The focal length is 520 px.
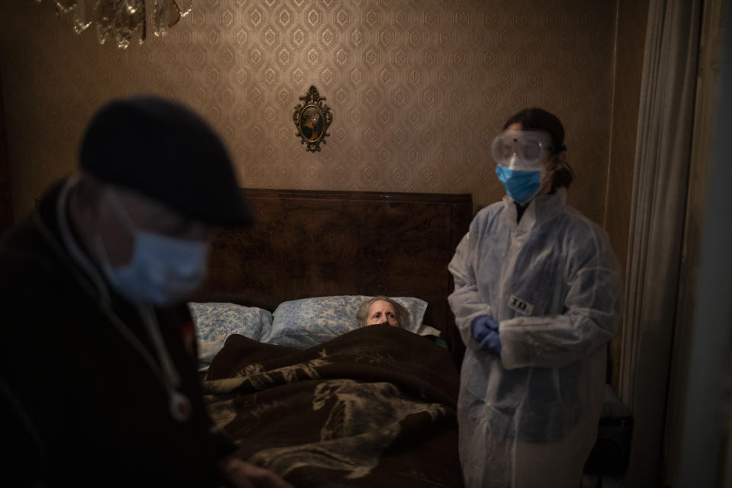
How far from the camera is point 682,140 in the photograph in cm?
171

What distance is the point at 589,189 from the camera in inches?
113

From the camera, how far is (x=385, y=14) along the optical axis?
9.48 feet

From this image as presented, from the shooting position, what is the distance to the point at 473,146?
2959 millimetres

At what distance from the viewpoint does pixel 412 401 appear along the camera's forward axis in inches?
77.9

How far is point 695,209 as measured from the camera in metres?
1.65

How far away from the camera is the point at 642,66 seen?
2.31m

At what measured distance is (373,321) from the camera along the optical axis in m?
2.66

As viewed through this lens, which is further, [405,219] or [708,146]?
[405,219]

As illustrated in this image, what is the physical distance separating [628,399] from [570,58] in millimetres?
1767

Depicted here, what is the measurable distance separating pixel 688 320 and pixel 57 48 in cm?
346

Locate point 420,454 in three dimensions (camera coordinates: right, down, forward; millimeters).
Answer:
(175, 678, 1682)

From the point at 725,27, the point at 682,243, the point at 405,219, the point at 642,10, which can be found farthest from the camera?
the point at 405,219

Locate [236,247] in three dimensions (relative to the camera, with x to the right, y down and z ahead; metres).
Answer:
(-0.76, 0.02, 3.08)

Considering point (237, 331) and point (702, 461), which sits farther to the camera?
point (237, 331)

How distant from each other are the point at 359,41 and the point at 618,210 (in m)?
1.66

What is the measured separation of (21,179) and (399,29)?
247 centimetres

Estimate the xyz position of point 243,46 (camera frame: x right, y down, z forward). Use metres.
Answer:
(-0.70, -1.13, 3.01)

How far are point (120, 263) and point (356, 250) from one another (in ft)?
7.63

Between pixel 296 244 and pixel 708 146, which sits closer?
pixel 708 146

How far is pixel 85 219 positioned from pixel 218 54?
102 inches

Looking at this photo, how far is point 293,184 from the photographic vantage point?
10.2 feet

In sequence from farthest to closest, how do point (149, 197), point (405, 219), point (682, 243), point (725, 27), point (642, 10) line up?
point (405, 219)
point (642, 10)
point (682, 243)
point (725, 27)
point (149, 197)
